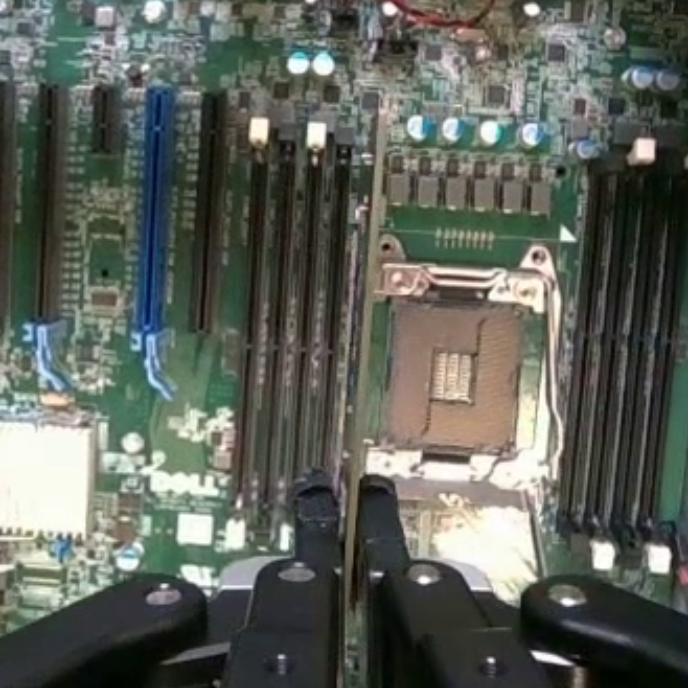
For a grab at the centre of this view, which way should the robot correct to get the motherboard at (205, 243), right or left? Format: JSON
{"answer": "left"}

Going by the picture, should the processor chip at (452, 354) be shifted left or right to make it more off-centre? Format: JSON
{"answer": "right"}

